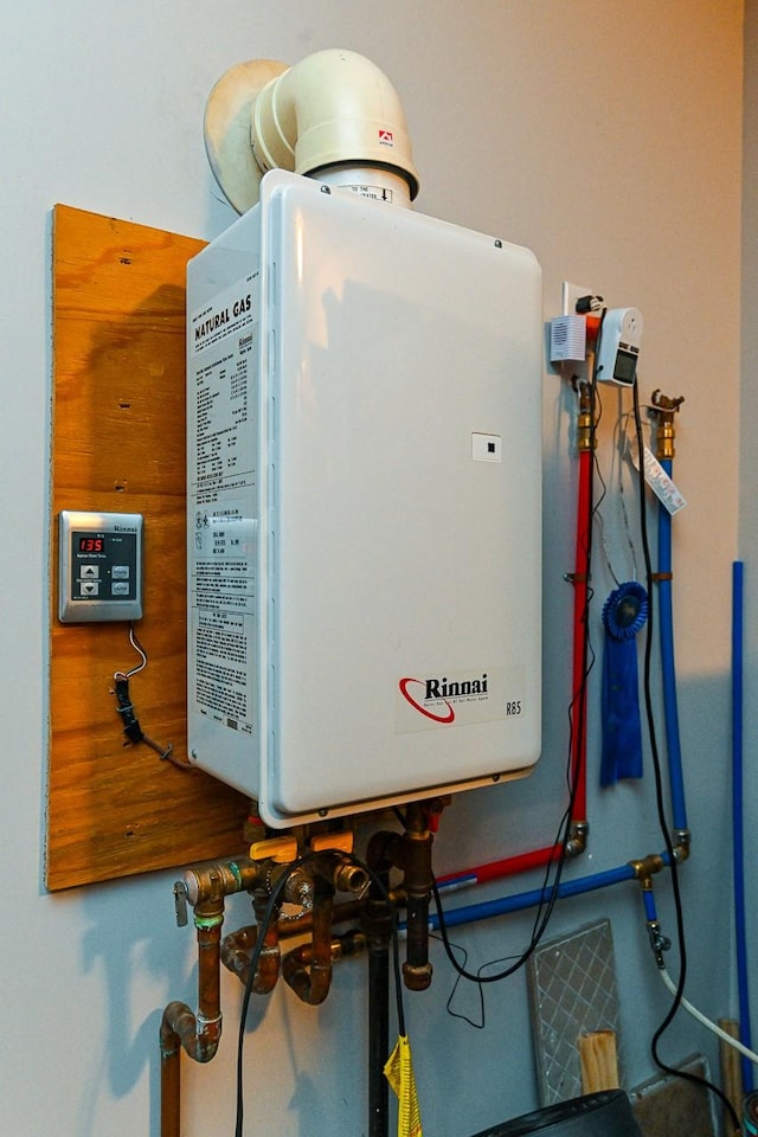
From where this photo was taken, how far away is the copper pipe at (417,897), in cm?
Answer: about 102 centimeters
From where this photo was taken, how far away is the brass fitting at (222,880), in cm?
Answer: about 93 centimeters
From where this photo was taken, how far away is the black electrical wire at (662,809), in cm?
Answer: about 146 centimeters
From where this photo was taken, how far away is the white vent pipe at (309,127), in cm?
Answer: about 94 centimeters
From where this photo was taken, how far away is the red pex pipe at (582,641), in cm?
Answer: about 133 centimeters
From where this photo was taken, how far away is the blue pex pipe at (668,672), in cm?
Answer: about 146 centimeters
